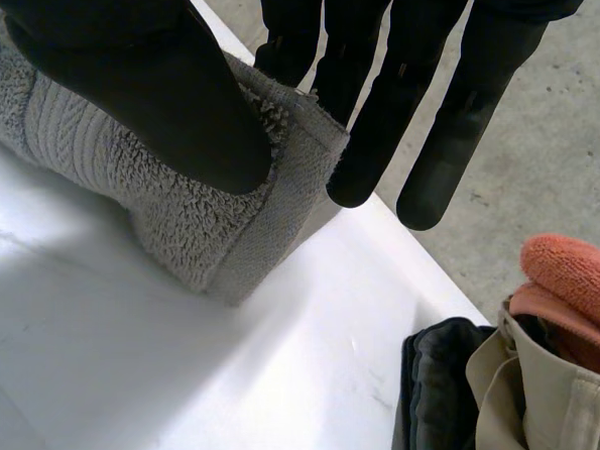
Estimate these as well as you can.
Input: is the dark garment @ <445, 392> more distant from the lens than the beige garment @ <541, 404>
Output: Yes.
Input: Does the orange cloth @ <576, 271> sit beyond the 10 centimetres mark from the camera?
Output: Yes.
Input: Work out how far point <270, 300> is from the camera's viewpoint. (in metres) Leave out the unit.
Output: 0.24
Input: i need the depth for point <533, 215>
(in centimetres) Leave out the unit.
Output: 55
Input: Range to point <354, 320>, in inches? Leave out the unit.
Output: 12
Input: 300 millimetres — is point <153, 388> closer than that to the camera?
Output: Yes.
